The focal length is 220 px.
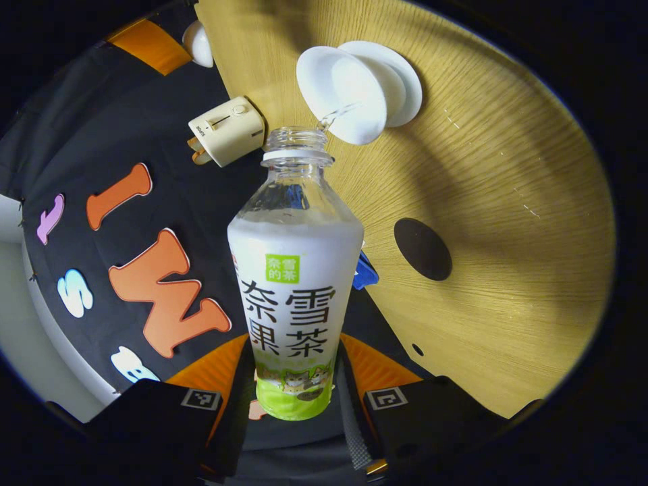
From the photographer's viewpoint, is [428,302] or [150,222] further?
[150,222]

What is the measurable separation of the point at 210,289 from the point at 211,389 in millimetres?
517

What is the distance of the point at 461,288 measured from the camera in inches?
8.85

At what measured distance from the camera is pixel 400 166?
20.0 centimetres

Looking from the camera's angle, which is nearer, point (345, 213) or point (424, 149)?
point (345, 213)

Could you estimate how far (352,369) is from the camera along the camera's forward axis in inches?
3.60

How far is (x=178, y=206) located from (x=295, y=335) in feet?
2.07

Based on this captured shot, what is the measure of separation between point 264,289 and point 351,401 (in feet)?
0.21

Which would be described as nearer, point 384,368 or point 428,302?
point 384,368

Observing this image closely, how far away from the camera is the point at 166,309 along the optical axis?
0.46 meters

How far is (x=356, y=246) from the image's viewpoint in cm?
8.3

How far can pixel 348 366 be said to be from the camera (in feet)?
0.31

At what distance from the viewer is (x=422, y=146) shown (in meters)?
0.16

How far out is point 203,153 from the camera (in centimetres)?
43.8

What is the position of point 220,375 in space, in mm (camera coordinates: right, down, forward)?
(-47, 73, 76)

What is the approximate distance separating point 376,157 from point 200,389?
10.46 inches

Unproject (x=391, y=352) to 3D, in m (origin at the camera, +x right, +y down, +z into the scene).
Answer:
(0.236, 0.403, 0.604)
